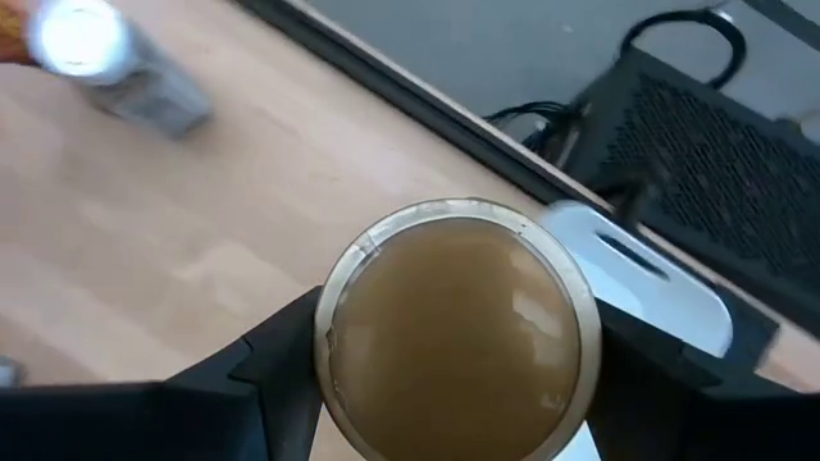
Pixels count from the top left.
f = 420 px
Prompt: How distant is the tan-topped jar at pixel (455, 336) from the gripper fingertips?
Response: 2.9 centimeters

